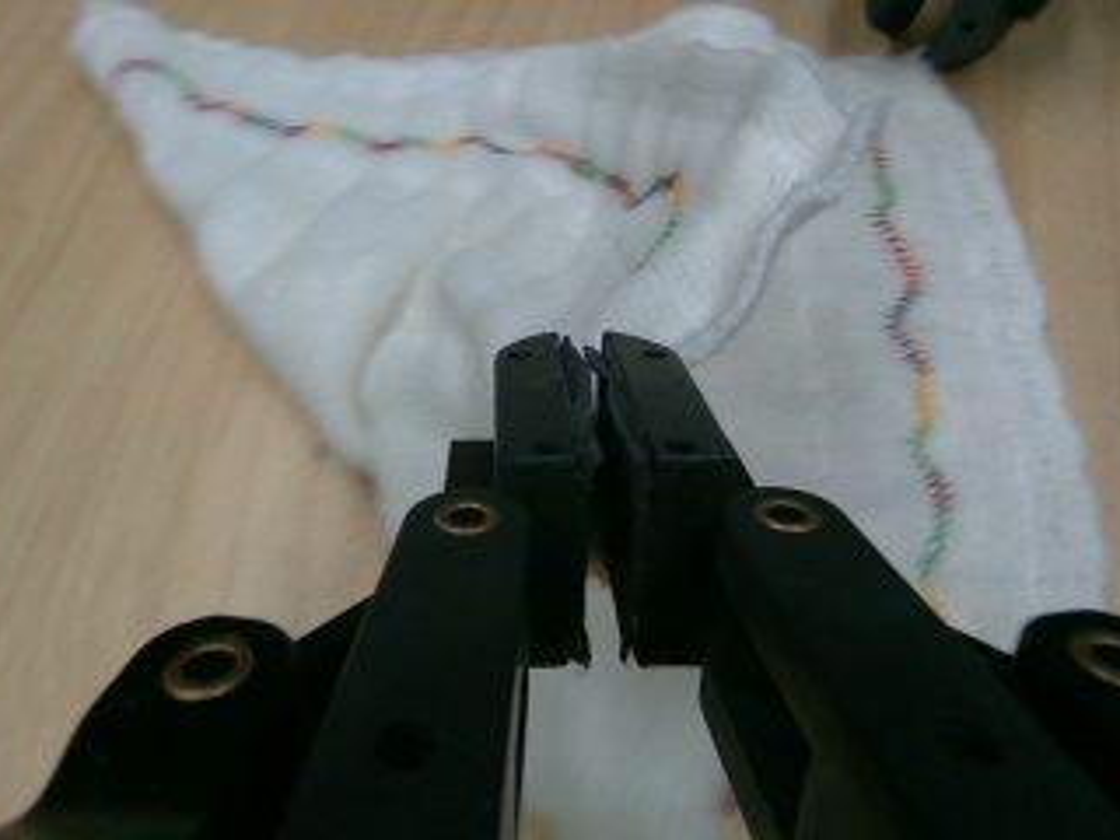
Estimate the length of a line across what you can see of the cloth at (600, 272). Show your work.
True size: about 23.3 cm
Opposite edges: (155, 184), (1051, 363)
Size in the image = sqrt((1051 - 155)^2 + (363 - 184)^2) = 914 px
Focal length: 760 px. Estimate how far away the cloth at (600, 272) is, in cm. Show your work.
Distance from the camera = focal length * true size / size in the image = 760 * 23.3 / 914 = 19.4 cm
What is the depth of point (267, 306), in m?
0.187
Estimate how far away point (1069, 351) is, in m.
0.171
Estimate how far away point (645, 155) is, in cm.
19.9
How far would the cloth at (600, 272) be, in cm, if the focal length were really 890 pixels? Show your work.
Distance from the camera = focal length * true size / size in the image = 890 * 23.3 / 914 = 22.7 cm
